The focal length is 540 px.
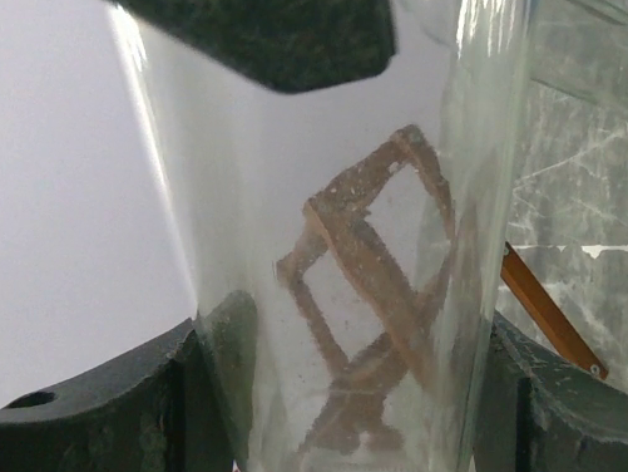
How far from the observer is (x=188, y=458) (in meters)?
0.09

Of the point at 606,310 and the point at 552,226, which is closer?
the point at 606,310

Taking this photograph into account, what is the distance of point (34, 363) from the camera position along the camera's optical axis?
583 mm

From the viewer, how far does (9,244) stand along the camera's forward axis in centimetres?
57.8

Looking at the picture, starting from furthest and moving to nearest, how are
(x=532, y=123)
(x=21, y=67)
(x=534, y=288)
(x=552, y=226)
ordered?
(x=21, y=67), (x=532, y=123), (x=552, y=226), (x=534, y=288)

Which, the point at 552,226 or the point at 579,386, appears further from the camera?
the point at 552,226

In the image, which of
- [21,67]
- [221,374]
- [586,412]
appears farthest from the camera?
[21,67]

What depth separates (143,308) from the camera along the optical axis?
0.61 meters

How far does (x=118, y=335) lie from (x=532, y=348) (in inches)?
22.15

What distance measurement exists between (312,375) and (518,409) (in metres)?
0.04

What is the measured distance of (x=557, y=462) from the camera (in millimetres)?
69

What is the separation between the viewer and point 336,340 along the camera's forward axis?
3.45 inches

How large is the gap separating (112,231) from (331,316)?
55.7 cm

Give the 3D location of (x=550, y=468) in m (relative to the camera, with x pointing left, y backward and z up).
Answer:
(-0.033, -0.071, -0.033)

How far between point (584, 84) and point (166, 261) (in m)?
0.46

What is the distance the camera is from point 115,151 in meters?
0.60

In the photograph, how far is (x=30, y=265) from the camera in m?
0.58

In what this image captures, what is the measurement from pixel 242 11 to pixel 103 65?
610mm

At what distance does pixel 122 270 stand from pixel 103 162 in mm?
115

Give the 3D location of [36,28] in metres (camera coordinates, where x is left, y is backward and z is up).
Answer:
(0.275, -0.582, 0.208)

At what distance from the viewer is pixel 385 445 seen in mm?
98

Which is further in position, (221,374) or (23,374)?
(23,374)

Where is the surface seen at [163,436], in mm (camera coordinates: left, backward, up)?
(21, -78, -28)
